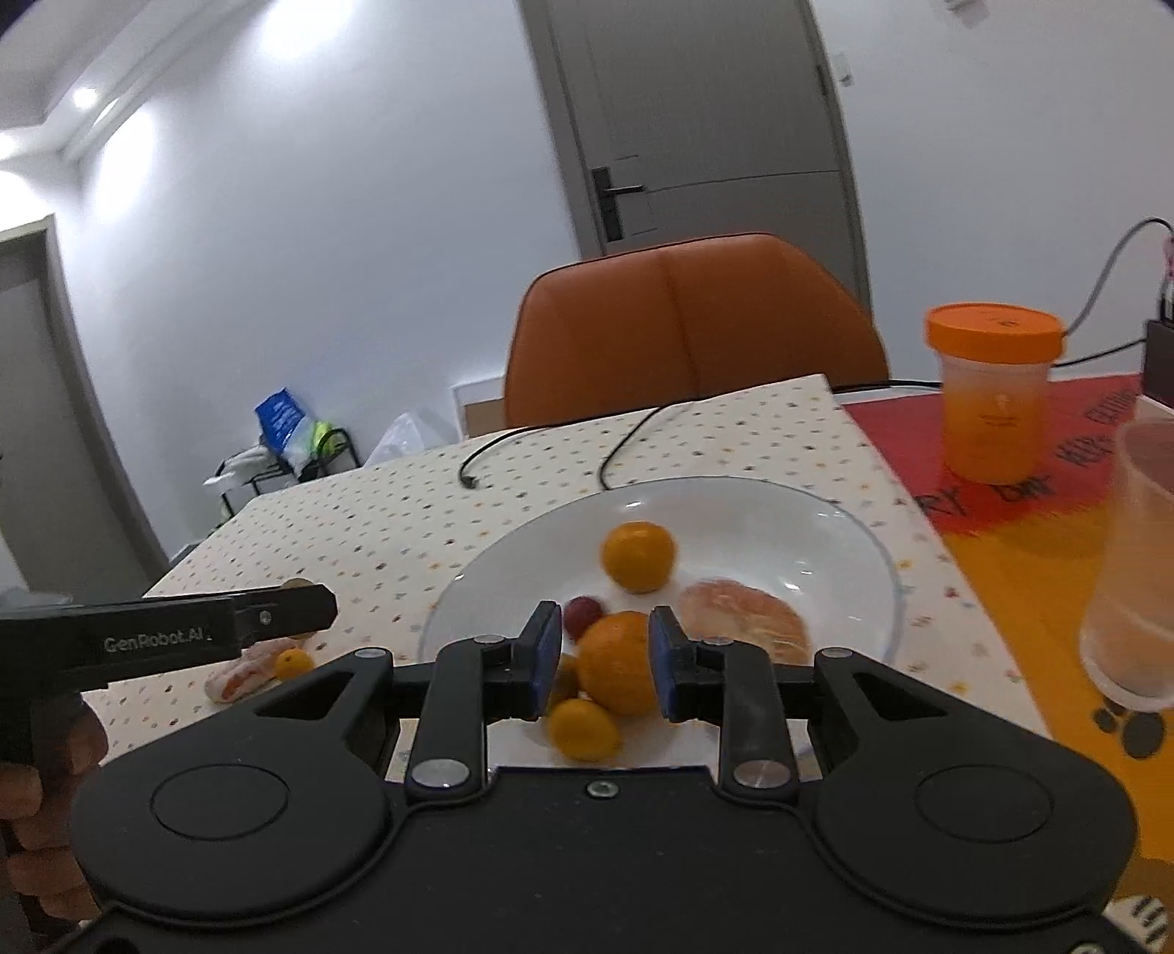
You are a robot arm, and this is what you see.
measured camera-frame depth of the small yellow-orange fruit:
189 millimetres.
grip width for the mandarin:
38 millimetres.
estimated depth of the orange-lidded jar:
275 millimetres.
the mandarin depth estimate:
270 millimetres.
